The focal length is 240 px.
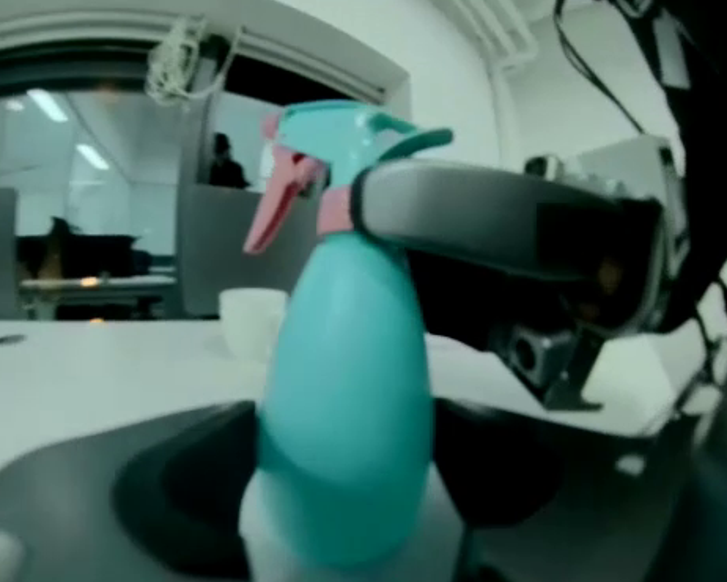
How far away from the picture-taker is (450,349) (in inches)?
13.68

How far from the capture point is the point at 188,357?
0.780 feet

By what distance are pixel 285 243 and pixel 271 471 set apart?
42.3 centimetres

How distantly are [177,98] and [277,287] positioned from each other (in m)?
0.730

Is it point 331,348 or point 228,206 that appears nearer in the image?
point 331,348

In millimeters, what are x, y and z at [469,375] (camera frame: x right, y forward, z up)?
(127, 264, -100)

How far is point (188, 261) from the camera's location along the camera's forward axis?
0.349 metres

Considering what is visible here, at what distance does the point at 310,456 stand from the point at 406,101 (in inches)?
47.84

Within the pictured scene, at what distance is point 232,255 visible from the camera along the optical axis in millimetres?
391

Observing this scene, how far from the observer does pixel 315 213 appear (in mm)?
470

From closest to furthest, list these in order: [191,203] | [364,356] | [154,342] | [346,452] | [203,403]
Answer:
1. [346,452]
2. [364,356]
3. [203,403]
4. [154,342]
5. [191,203]

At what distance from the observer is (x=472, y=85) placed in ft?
4.044

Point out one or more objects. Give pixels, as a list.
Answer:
- spray bottle [350,419]

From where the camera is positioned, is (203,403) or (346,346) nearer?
(346,346)

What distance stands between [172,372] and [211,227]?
267 millimetres

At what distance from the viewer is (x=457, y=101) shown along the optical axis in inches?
42.86

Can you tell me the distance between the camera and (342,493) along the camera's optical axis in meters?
0.064

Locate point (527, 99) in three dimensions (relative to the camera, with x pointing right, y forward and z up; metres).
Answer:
(1.330, 1.365, 1.490)
